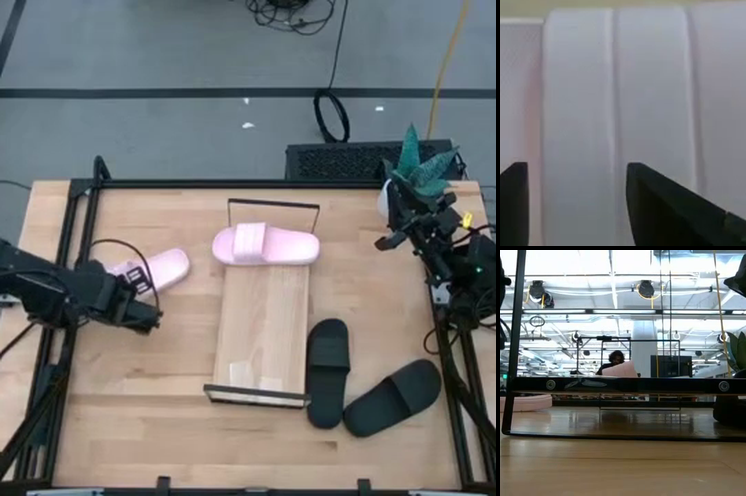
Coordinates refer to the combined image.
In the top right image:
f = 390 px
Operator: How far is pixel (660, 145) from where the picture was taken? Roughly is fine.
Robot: 13cm
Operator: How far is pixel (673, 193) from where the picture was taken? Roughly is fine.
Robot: 9cm
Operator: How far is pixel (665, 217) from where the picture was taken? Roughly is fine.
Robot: 8cm
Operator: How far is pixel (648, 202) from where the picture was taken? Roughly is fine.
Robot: 9cm
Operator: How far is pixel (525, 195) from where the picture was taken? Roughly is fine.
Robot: 9cm
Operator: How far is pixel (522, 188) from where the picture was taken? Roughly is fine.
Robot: 9cm
